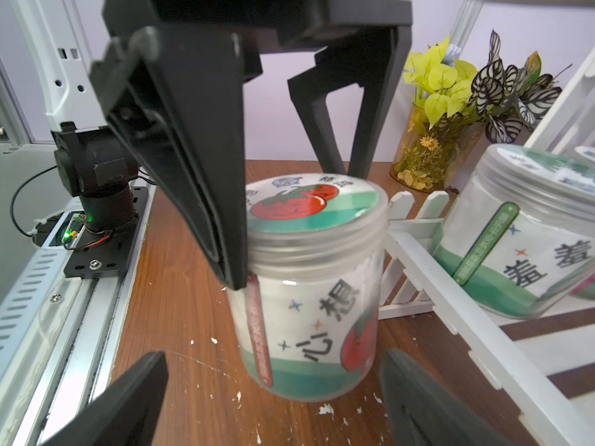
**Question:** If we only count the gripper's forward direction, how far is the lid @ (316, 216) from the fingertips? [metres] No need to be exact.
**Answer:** ~0.03 m

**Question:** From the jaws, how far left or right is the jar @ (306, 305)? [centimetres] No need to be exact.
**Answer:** 1 cm to the right

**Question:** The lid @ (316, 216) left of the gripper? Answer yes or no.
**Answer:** no

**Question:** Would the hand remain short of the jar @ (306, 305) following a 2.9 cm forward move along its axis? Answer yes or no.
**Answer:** no

